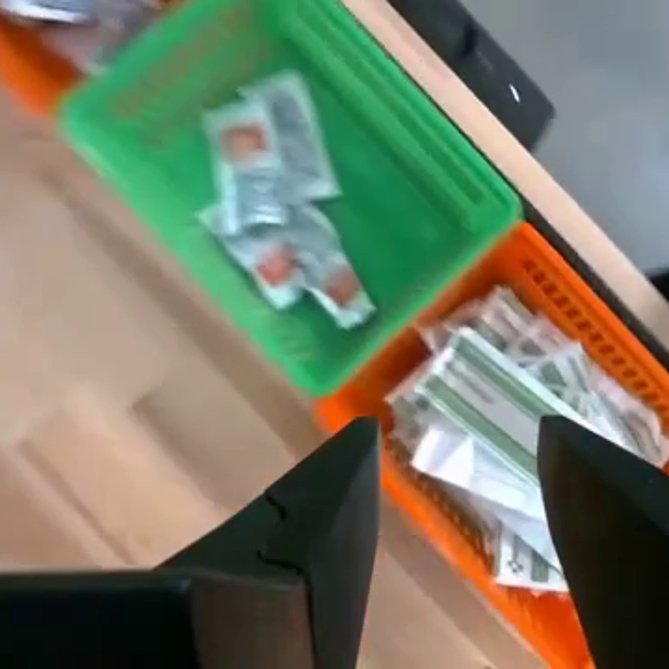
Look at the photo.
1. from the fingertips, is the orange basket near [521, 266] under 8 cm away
no
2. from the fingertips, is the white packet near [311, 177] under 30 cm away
yes
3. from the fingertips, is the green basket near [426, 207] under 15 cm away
no
